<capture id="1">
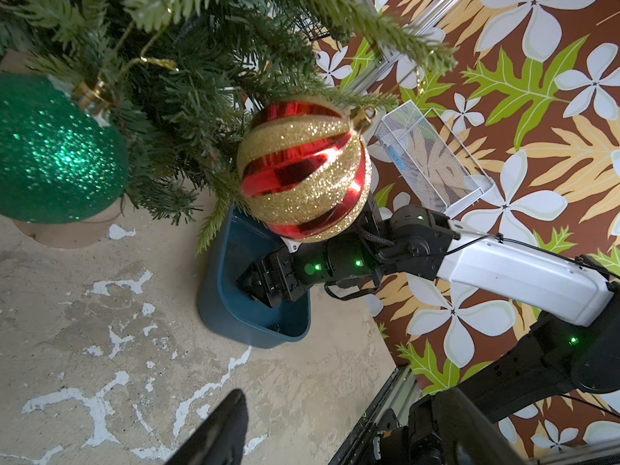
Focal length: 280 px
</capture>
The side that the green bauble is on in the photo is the left.
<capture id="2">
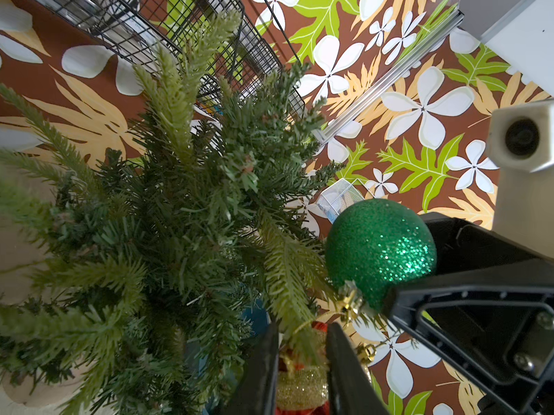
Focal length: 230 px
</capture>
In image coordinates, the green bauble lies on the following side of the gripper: right.
